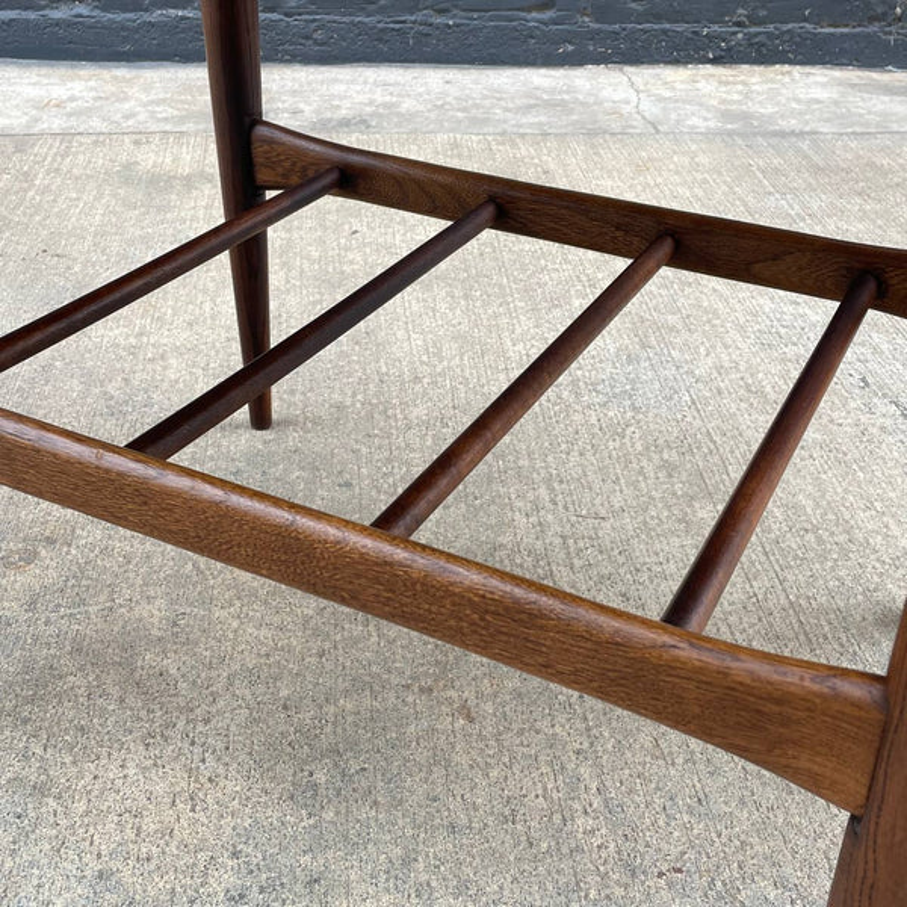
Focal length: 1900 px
> Determine whether the wooden dowel rod at <309, 340> is narrower than 0.1ft. Answer yes or no.
Yes.
> depth from camera for the wooden dowel rod at <309, 340>
Round it. Tell me briefly.
About 4ft from the camera.
